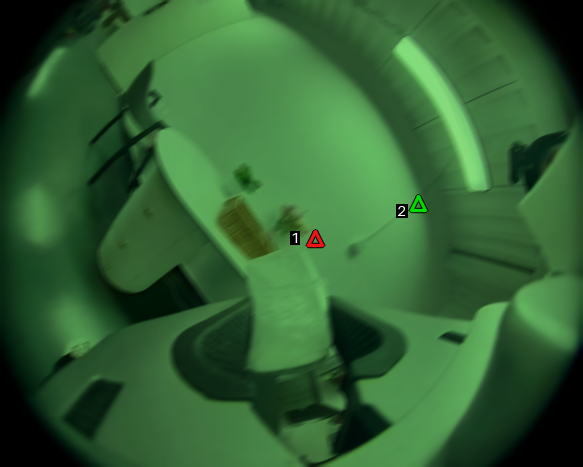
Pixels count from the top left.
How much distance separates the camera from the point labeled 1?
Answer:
1.027 m.
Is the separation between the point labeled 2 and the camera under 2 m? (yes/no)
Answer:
Yes.
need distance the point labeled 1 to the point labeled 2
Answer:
Straight line: 1.186 m.
